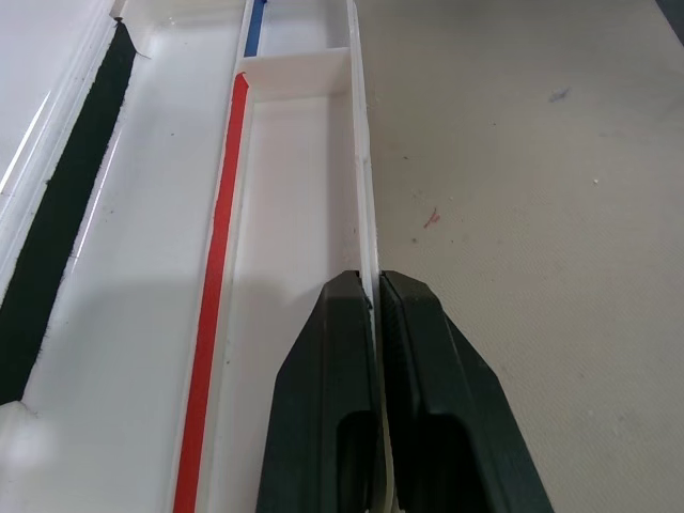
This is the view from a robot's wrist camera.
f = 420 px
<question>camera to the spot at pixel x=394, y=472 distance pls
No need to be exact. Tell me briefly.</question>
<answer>Estimated at 0.07 m.</answer>
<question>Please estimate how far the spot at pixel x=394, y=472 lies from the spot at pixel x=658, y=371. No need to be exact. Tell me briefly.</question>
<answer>Around 0.07 m, point to point.</answer>
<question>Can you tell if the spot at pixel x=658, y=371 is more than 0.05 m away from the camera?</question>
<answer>Yep.</answer>
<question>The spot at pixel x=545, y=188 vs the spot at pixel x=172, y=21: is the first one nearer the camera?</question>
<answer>Yep.</answer>
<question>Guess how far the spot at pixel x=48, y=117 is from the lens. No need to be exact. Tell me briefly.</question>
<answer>It's roughly 0.11 m from the lens.</answer>
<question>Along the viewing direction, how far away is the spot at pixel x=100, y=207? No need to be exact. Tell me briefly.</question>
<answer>The camera is 0.12 m from the spot at pixel x=100, y=207.</answer>
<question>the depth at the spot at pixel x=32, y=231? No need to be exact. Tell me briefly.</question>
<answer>0.11 m or so.</answer>
